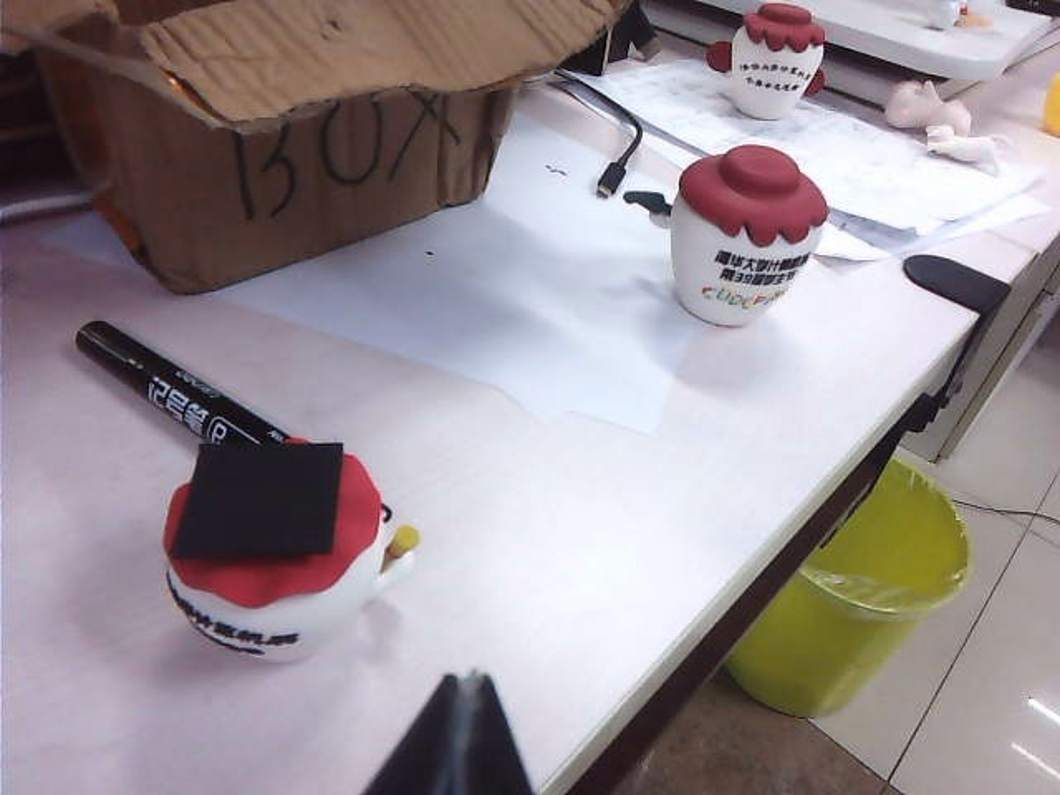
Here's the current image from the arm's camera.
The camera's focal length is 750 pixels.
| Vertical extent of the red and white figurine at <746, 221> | 7.5 cm |
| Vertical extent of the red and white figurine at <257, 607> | 5.1 cm |
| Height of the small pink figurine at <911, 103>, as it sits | 3.0 cm |
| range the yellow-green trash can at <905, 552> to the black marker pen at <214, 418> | 74.4 cm |
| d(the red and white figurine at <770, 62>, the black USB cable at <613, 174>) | 17.7 cm |
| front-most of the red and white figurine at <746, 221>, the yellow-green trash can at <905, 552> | The red and white figurine |
